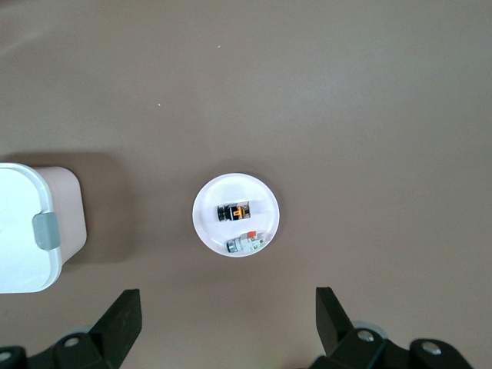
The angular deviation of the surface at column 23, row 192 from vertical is 89 deg.
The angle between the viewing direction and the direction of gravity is 11 deg.
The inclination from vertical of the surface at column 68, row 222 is 12 deg.
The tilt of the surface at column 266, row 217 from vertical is 88 deg.
